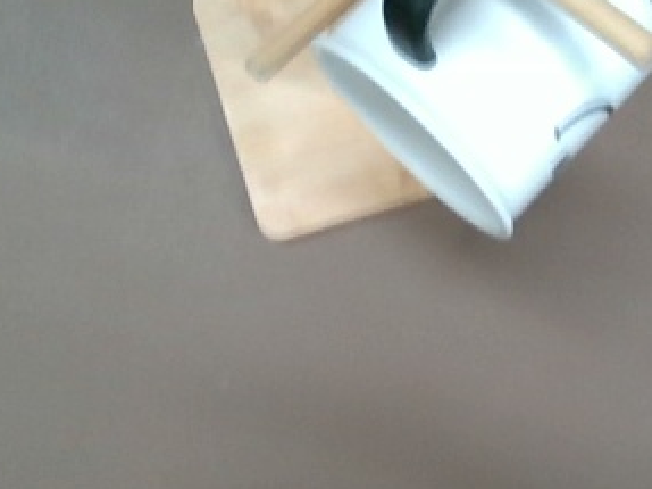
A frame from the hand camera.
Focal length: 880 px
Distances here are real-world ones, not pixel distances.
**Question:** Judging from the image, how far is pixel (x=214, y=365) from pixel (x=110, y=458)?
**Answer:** Approximately 8.2 cm

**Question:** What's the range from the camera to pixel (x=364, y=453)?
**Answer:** Approximately 54.9 cm

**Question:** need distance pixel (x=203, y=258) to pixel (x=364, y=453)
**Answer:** Approximately 15.6 cm

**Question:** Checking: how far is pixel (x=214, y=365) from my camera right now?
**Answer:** Approximately 55.1 cm

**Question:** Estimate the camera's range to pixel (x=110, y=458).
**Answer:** Approximately 54.8 cm

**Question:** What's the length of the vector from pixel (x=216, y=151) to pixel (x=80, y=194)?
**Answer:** Approximately 8.5 cm

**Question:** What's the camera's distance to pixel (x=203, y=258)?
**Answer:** Approximately 55.4 cm

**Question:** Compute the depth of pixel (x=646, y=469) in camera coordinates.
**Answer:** Approximately 55.0 cm

